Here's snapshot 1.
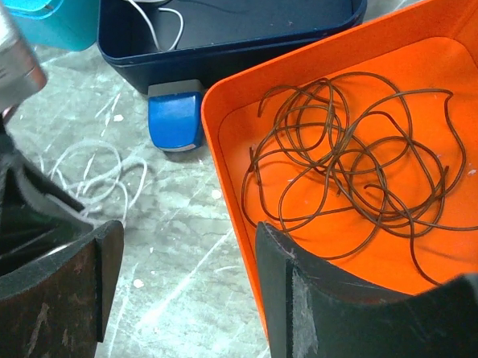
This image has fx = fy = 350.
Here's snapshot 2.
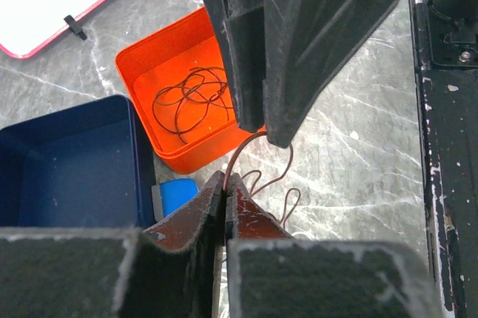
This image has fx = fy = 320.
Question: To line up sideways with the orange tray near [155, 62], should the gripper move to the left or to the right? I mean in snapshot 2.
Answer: left

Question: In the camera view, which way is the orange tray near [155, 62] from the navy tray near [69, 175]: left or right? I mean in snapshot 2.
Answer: right

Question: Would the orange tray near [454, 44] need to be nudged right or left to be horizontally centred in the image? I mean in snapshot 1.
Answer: left

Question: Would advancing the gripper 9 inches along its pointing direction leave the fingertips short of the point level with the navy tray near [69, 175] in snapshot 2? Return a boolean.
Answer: false

